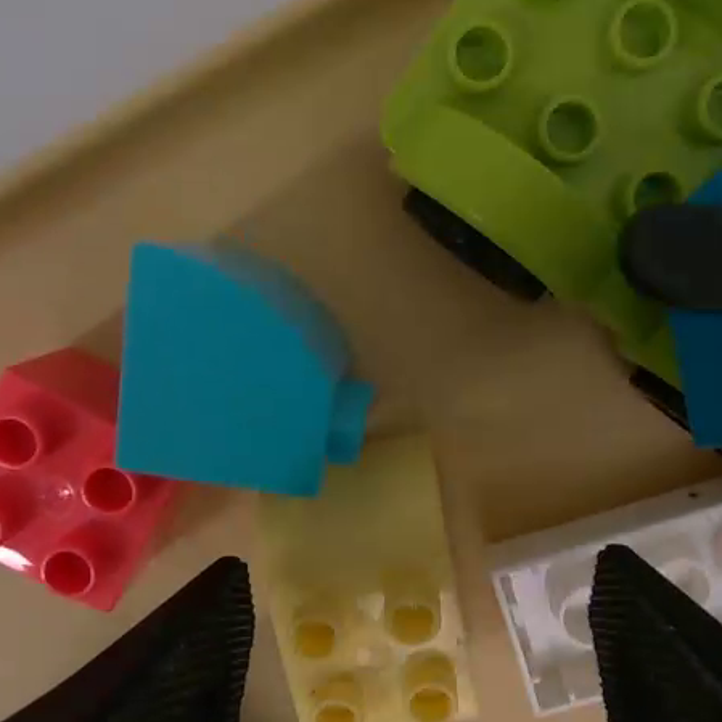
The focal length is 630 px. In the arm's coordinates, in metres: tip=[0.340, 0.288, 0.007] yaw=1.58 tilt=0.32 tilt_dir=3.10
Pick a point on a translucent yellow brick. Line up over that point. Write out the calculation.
Translucent yellow brick: at (364, 594)
Where the gripper would land: (420, 548)
Offset right in the picture ≈ -0.010 m
Offset up in the picture ≈ -0.008 m
Picture right, in the arm's axes = (cos(yaw), sin(yaw)) = (cos(1.58), sin(1.58)) = (-0.009, 1.000)
Picture up, in the arm's axes = (-sin(yaw), cos(yaw)) = (-1.000, -0.009)
Move = offset right × picture right + offset up × picture up = -0.010 × (-0.009, 1.000) + (-0.008) × (-1.000, -0.009) = (0.008, -0.010) m
Goal = tip + move = (0.340, 0.288) + (0.008, -0.010) = (0.348, 0.278) m
Distance to move = √(0.008² + (-0.010)²) = 0.013 m
Lined up already (within 0.02 m)? 0.013 < 0.02, so yes
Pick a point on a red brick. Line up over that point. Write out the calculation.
Red brick: at (52, 481)
Where the gripper would land: (420, 548)
Offset right in the picture ≈ -0.061 m
Offset up in the picture ≈ 0.014 m
Picture right, in the arm's axes = (cos(yaw), sin(yaw)) = (cos(1.58), sin(1.58)) = (-0.009, 1.000)
Picture up, in the arm's axes = (-sin(yaw), cos(yaw)) = (-1.000, -0.009)
Move = offset right × picture right + offset up × picture up = -0.061 × (-0.009, 1.000) + 0.014 × (-1.000, -0.009) = (-0.013, -0.061) m
Goal = tip + move = (0.340, 0.288) + (-0.013, -0.061) = (0.327, 0.227) m
Distance to move = √((-0.013)² + (-0.061)²) = 0.062 m
Lined up already (within 0.02 m)? 0.062 ≥ 0.02, so no
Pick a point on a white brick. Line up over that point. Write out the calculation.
White brick: at (695, 570)
Where the gripper would land: (420, 548)
Offset right in the picture ≈ 0.052 m
Offset up in the picture ≈ -0.008 m
Picture right, in the arm's axes = (cos(yaw), sin(yaw)) = (cos(1.58), sin(1.58)) = (-0.009, 1.000)
Picture up, in the arm's axes = (-sin(yaw), cos(yaw)) = (-1.000, -0.009)
Move = offset right × picture right + offset up × picture up = 0.052 × (-0.009, 1.000) + (-0.008) × (-1.000, -0.009) = (0.008, 0.052) m
Goal = tip + move = (0.340, 0.288) + (0.008, 0.052) = (0.348, 0.340) m
Distance to move = √(0.008² + 0.052²) = 0.053 m
Lined up already (within 0.02 m)? 0.053 ≥ 0.02, so no
